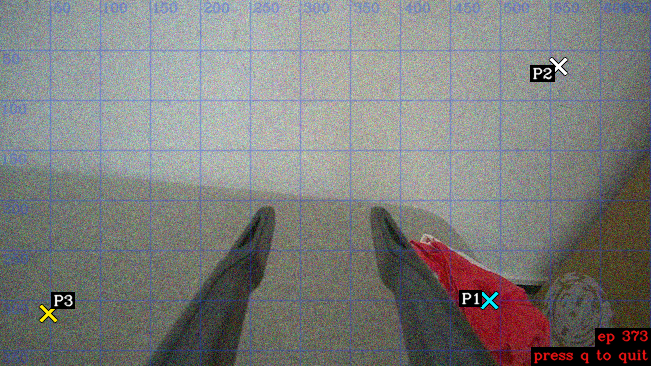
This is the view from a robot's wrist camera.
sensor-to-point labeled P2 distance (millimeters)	472
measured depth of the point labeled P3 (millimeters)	211
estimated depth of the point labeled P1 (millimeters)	267
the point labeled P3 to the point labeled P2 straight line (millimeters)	837
